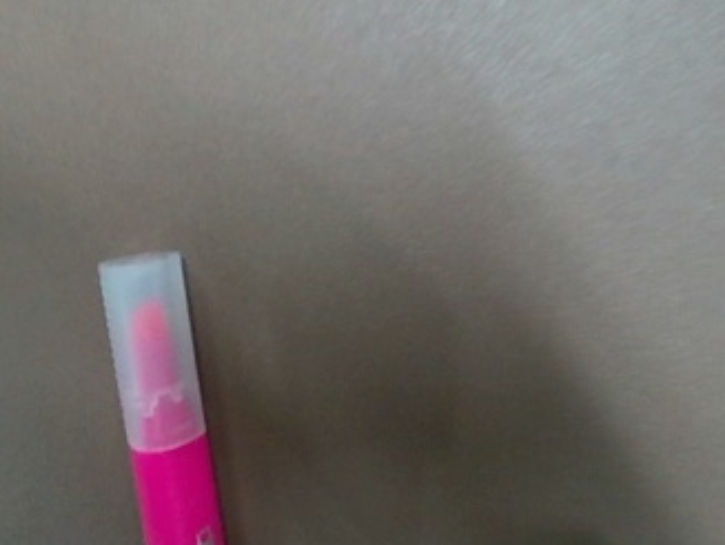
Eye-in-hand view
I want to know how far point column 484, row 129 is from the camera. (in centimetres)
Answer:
15.4
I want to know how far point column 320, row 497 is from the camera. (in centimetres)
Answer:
16.9
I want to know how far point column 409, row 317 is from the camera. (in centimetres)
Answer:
16.1
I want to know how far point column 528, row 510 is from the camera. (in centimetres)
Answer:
16.6
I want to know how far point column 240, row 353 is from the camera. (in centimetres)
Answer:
16.5
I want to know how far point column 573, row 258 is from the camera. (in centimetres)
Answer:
15.7
